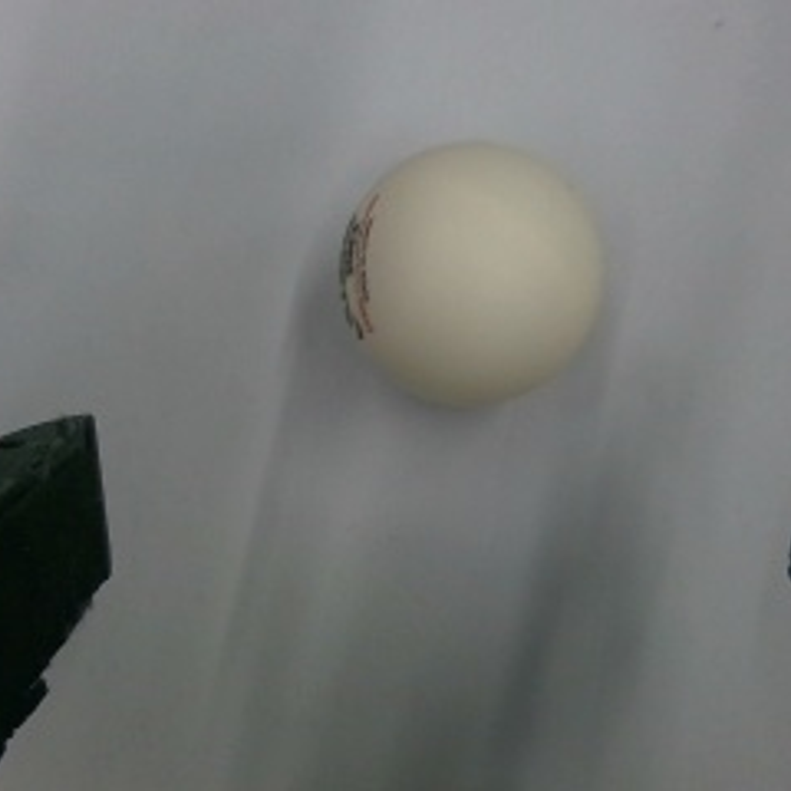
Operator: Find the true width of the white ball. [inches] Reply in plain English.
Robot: It's about 1.4 inches across.
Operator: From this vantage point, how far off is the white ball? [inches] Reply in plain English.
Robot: Roughly 3.8 inches from the viewpoint.
